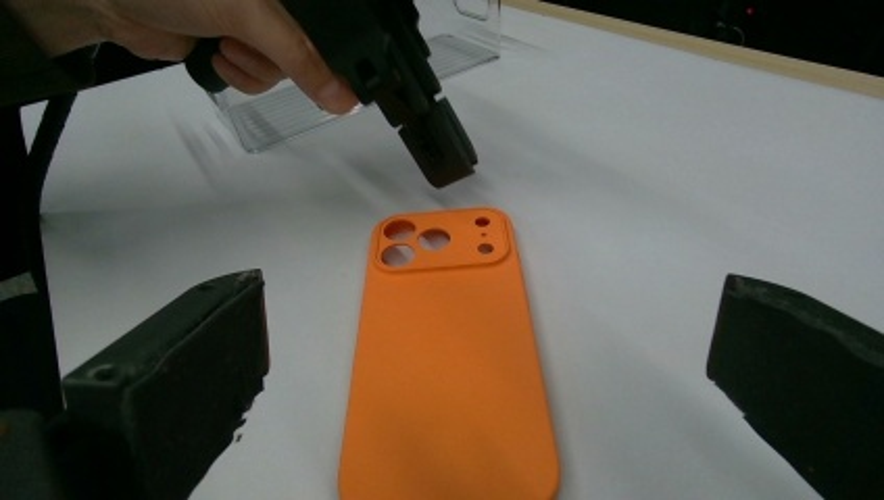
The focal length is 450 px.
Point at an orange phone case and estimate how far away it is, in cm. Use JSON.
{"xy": [449, 438], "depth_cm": 15.8}
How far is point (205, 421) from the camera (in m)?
0.062
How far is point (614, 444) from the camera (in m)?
0.161
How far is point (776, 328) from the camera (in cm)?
7.6
